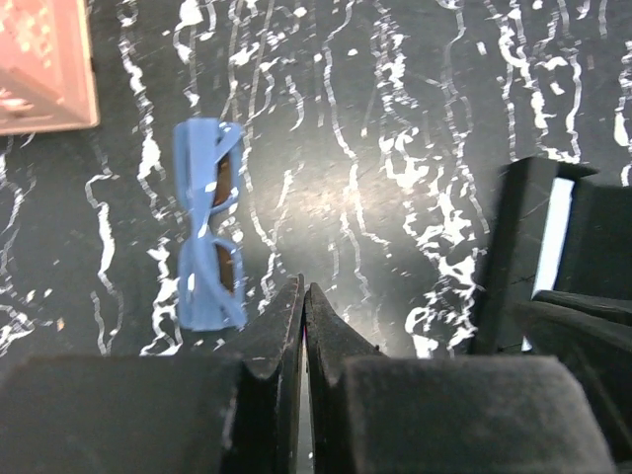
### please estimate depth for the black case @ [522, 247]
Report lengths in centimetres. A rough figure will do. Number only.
27

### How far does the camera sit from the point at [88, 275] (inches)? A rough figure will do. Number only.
11

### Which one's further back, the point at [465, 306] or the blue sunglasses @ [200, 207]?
point at [465, 306]

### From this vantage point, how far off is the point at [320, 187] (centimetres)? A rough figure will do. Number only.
29

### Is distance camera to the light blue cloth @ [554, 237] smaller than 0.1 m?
no

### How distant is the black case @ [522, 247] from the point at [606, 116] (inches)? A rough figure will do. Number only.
6

